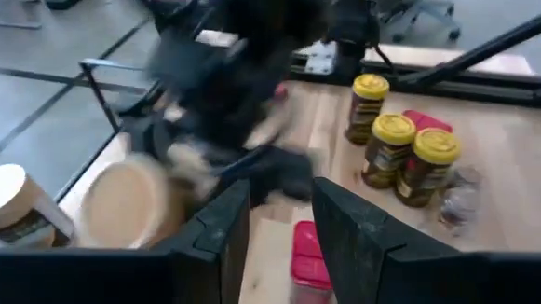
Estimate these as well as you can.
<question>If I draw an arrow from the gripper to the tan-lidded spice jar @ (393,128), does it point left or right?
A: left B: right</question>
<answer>B</answer>
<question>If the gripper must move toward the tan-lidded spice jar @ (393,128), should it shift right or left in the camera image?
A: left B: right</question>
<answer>B</answer>
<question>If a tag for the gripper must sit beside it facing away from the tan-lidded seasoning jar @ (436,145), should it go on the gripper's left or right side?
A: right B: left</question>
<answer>B</answer>
